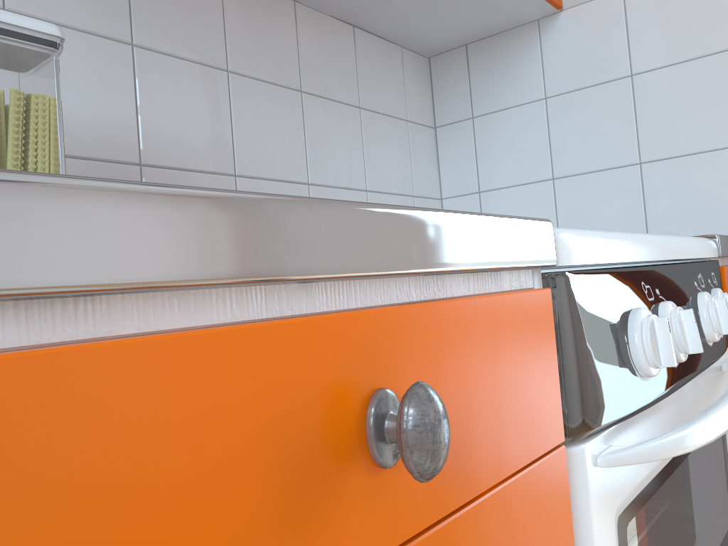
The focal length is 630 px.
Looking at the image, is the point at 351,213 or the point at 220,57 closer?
the point at 351,213

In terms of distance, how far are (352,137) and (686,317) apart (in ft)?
2.95

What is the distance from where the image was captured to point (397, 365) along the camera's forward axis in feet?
0.93

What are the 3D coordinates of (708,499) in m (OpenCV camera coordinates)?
(0.43, 0.27, 0.74)

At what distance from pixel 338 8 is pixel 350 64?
0.12 m

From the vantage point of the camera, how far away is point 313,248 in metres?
0.25

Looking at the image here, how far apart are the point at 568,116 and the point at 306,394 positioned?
52.6 inches

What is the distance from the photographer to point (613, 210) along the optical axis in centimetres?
135

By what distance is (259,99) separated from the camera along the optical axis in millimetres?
1163

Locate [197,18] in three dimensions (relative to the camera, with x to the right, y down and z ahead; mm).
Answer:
(-251, -420, 1067)

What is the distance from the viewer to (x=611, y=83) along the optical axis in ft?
4.43

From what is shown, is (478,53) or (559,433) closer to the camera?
(559,433)

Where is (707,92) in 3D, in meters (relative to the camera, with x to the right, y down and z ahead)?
(0.71, -0.34, 1.24)

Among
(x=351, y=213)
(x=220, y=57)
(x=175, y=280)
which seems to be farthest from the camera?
(x=220, y=57)

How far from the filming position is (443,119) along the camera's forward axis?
1615mm

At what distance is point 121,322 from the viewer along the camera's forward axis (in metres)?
0.20

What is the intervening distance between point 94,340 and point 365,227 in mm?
126

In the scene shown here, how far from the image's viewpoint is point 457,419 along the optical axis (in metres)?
0.32

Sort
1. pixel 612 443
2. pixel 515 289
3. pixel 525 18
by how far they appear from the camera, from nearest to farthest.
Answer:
1. pixel 515 289
2. pixel 612 443
3. pixel 525 18

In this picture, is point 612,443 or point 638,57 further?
point 638,57

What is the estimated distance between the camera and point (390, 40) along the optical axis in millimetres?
1511

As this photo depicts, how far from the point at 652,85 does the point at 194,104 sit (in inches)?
36.4

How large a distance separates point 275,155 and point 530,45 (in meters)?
0.70
